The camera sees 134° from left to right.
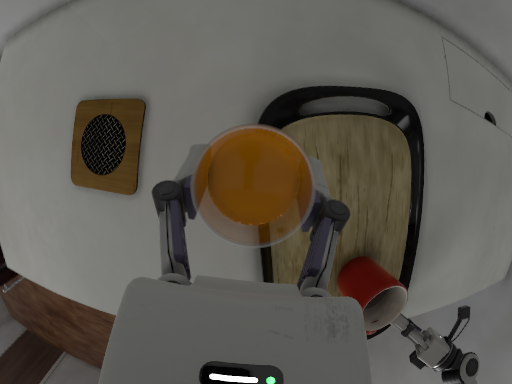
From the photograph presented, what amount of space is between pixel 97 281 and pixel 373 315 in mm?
477

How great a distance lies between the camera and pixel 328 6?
0.242 m

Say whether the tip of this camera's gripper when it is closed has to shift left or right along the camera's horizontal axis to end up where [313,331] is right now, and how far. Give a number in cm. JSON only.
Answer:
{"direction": "right", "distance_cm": 1.6}

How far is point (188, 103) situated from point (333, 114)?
0.641ft

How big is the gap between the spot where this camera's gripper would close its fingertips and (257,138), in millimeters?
23

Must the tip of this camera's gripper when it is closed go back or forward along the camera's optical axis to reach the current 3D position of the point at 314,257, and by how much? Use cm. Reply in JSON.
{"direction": "back", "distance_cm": 5.5}

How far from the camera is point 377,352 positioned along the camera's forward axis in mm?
1080

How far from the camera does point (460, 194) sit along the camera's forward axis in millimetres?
305

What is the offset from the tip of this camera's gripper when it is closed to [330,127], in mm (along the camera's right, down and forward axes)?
(102, -77, 139)

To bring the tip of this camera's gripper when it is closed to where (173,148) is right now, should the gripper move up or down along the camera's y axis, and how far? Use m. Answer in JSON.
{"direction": "up", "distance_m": 0.048}

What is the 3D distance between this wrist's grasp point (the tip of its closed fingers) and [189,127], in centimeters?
17.9

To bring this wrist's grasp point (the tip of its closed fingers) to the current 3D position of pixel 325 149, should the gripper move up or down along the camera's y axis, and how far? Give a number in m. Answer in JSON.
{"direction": "up", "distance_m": 0.047}

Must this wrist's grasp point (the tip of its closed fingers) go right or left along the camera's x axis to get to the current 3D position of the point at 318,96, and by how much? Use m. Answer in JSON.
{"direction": "right", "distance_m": 0.077}

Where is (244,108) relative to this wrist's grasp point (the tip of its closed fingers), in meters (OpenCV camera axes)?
(-0.014, -0.099, 0.135)

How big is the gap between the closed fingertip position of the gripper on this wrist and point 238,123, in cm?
16.1

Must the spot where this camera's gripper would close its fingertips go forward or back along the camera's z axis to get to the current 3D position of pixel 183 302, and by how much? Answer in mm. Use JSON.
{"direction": "back", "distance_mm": 87}

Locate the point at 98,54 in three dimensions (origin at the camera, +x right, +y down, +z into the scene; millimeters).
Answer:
(-258, -226, 242)

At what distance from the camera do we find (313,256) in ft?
0.274

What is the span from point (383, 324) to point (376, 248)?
12.4cm

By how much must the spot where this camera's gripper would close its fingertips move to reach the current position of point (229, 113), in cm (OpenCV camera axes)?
(-3.3, -9.2, 13.6)
